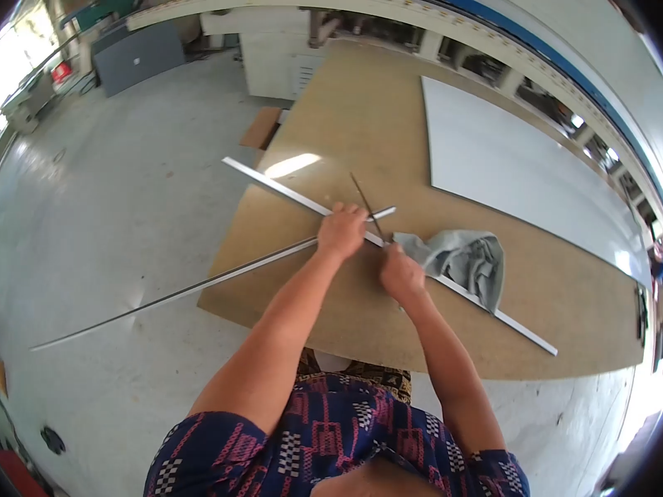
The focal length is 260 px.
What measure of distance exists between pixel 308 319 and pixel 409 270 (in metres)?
0.200

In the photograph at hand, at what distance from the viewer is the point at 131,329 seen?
35.42 inches

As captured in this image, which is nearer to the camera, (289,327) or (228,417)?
(228,417)

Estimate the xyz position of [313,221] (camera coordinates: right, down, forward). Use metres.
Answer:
(-0.038, -0.057, 0.545)

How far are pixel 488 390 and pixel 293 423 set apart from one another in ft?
4.119

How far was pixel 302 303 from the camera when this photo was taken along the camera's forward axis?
1.124 feet

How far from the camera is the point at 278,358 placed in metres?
0.259

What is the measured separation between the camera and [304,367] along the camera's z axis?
1.612 ft

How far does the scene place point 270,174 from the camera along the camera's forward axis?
0.584 metres

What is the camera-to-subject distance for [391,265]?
0.443 metres

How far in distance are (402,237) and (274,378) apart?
392 millimetres

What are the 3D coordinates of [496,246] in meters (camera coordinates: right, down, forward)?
(0.408, 0.000, 0.534)

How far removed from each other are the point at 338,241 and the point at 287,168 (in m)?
0.252

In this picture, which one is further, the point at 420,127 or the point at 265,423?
the point at 420,127

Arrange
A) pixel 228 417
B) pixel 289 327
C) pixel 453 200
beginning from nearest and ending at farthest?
pixel 228 417 → pixel 289 327 → pixel 453 200

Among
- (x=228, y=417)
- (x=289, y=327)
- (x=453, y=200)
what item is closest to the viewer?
(x=228, y=417)

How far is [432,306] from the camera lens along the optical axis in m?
0.388

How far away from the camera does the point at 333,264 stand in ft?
1.418

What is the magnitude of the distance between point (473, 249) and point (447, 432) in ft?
1.413

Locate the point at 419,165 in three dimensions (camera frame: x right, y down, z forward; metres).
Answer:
(0.228, -0.210, 0.600)

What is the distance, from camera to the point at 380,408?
0.256 m

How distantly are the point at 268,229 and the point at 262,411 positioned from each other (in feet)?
1.274
